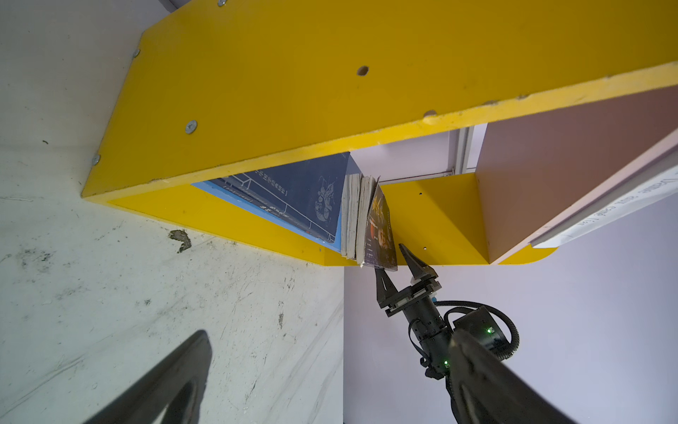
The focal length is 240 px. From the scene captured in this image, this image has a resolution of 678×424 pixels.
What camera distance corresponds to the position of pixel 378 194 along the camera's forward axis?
1.632 feet

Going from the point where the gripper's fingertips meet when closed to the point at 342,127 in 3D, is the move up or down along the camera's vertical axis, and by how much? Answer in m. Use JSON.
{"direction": "up", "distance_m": 0.090}

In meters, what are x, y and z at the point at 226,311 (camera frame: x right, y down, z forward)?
(-0.158, 0.143, 0.356)

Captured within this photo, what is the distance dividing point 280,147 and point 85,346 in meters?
0.256

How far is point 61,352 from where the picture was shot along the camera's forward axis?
200 millimetres

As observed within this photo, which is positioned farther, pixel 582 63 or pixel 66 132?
pixel 66 132

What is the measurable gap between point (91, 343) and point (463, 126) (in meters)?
0.336

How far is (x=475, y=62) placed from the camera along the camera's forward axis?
102mm

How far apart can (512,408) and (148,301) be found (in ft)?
1.064

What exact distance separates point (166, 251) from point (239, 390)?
23.2cm

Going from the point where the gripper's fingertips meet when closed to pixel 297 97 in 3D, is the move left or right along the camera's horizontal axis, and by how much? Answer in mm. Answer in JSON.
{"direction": "left", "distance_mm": 20}

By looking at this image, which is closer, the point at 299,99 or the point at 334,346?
the point at 299,99

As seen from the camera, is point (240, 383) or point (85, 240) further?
point (240, 383)

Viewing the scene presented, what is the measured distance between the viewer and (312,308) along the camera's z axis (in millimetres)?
584

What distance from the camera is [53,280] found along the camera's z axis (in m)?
0.200

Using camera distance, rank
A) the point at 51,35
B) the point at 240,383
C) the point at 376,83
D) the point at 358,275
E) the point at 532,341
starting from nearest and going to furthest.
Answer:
the point at 376,83, the point at 51,35, the point at 240,383, the point at 532,341, the point at 358,275

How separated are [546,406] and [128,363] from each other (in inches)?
13.14

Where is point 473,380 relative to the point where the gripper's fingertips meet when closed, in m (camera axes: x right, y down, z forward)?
(0.049, 0.004, -0.013)

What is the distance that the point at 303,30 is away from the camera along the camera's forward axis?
156 millimetres

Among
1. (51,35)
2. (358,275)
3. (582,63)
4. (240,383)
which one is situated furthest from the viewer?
(358,275)

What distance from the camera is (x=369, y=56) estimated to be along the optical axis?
12.7 centimetres

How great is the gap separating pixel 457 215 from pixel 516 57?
50.4 centimetres

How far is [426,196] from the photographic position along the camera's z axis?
1.928 feet

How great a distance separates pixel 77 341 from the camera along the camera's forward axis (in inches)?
8.22

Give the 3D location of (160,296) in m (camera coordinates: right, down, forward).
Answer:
(-0.199, 0.095, 0.274)

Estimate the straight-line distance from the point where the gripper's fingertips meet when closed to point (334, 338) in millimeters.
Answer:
661

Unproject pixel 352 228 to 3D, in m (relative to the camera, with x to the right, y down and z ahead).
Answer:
(0.034, 0.032, 0.412)
